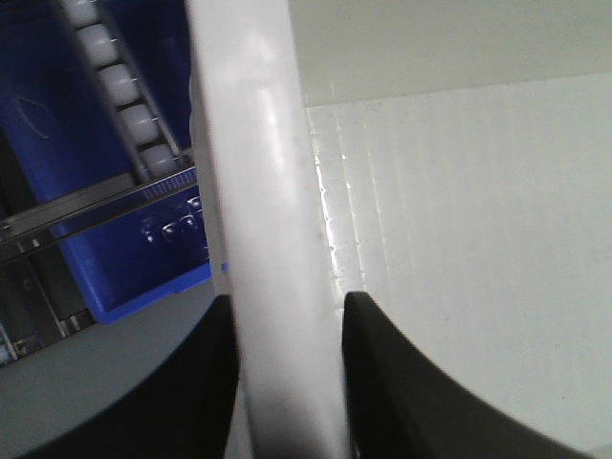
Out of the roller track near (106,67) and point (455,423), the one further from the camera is the roller track near (106,67).
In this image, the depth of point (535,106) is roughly 32.6 centimetres.
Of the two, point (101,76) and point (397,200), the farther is point (101,76).
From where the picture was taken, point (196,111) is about 9.4 centimetres away.
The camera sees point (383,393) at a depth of 8.2 centimetres.
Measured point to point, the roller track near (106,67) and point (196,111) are 38.8 centimetres apart.
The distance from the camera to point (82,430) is 6.4 centimetres.
